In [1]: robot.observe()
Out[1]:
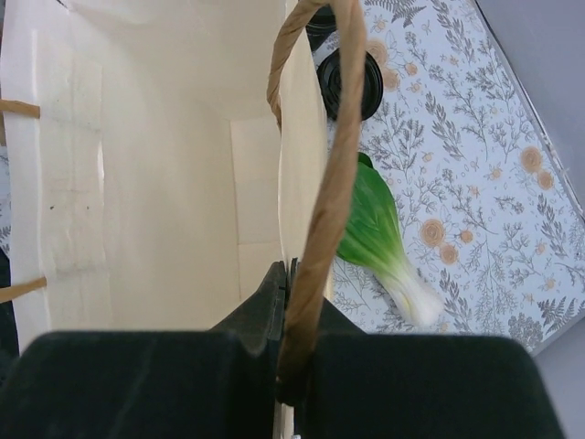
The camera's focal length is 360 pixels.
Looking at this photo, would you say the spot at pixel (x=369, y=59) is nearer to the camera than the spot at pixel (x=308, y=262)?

no

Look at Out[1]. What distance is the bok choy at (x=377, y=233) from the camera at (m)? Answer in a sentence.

I'd estimate 0.425 metres.

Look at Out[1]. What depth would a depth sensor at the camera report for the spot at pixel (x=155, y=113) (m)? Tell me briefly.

Depth: 0.272 metres.

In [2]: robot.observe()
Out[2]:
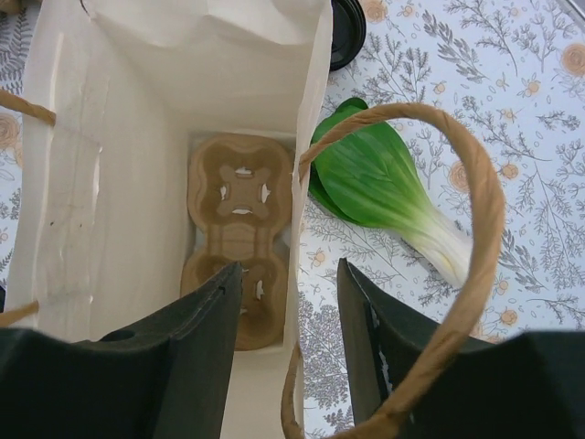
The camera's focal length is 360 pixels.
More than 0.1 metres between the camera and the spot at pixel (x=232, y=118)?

yes

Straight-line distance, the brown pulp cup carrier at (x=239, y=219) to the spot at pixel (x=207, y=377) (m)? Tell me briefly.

Roughly 0.292 metres.

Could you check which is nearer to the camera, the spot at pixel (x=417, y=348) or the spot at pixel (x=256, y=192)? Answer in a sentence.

The spot at pixel (x=417, y=348) is closer.

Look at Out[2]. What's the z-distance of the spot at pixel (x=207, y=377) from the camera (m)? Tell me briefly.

Looks like 0.091 metres.

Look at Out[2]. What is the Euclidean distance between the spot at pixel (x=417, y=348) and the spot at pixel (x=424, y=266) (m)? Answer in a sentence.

I'd say 0.378 metres.

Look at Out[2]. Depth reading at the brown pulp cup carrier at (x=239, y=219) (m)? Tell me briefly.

0.378 metres from the camera.

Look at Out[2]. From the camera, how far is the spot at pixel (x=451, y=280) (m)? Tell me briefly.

0.378 metres from the camera.

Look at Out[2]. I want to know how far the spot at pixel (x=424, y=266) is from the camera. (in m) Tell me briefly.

Looks like 0.415 metres.

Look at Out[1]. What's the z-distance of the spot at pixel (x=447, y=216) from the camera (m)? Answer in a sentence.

It's roughly 0.515 metres from the lens.

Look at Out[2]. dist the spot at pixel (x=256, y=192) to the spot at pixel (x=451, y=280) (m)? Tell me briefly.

Close to 0.230 metres.

